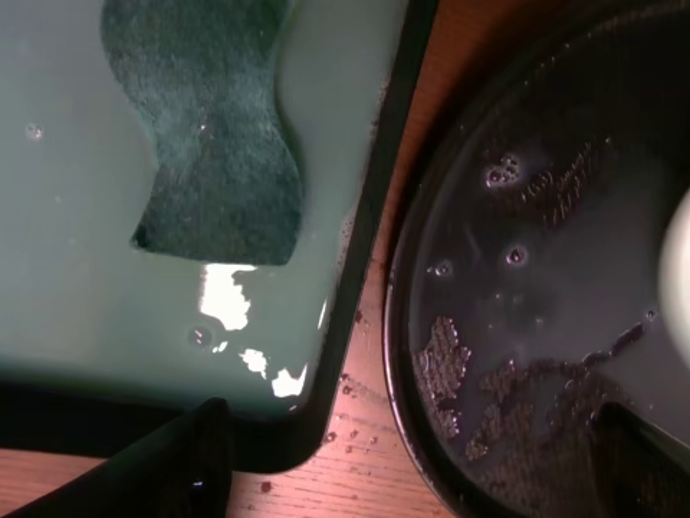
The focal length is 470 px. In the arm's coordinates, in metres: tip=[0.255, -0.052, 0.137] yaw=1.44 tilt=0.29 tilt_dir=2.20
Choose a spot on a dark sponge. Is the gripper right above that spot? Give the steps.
Dark sponge: at (187, 48)
Spot straight below the gripper: (350, 256)
Gap right in the image ~ -0.062 m
Gap up in the image ~ 0.090 m
Image right, in the arm's axes = (cos(yaw), sin(yaw)) = (cos(1.44), sin(1.44)) = (0.130, 0.991)
Image up, in the arm's axes = (-sin(yaw), cos(yaw)) = (-0.991, 0.130)
Move = gap right * image right + gap up * image up = -0.062 * (0.130, 0.991) + 0.090 * (-0.991, 0.130) = (-0.097, -0.050) m
Goal = tip + move = (0.255, -0.052) + (-0.097, -0.050) = (0.158, -0.102) m
Distance to move = sqrt((-0.097)**2 + (-0.050)**2) = 0.109 m
Lined up (within 0.02 m)? 0.109 >= 0.02, so no
